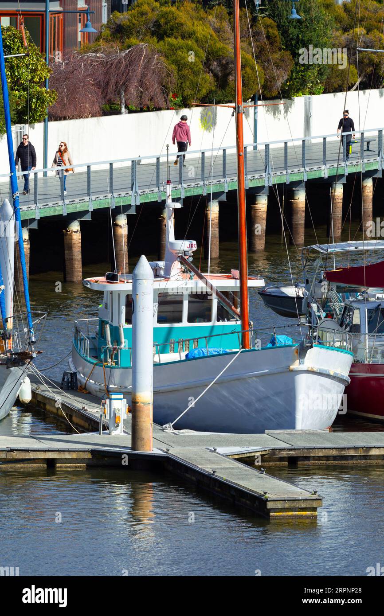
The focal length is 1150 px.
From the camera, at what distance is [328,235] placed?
129 ft

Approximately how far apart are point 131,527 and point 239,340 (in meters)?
5.80

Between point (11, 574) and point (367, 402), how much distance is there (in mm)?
9892

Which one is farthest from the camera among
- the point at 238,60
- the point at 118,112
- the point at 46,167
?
the point at 118,112

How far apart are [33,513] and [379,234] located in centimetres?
2881

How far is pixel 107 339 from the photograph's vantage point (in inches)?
853

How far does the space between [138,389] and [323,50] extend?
121 ft

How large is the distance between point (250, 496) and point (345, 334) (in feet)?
22.7

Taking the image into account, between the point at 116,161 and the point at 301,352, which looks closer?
the point at 301,352

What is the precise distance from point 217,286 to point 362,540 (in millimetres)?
7715

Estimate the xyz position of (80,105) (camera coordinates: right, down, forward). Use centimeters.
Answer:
(-420, -759, 4303)

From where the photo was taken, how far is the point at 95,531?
15.1 metres

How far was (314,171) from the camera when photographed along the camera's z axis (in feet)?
132

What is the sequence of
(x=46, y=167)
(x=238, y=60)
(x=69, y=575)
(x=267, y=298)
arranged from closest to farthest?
(x=69, y=575) → (x=238, y=60) → (x=267, y=298) → (x=46, y=167)

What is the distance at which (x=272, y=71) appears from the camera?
49.9 m

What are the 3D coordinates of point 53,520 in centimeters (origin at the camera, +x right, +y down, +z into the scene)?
(-188, 288, 1555)

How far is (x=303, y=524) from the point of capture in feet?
50.1

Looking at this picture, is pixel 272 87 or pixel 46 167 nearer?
pixel 46 167

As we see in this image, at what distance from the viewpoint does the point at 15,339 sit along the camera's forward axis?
21453 mm

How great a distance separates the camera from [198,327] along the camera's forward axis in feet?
70.4

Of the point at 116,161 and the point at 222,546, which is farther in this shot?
the point at 116,161

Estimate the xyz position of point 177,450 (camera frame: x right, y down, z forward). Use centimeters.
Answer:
(-22, 221, 1780)

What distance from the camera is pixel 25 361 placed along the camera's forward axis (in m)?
19.9
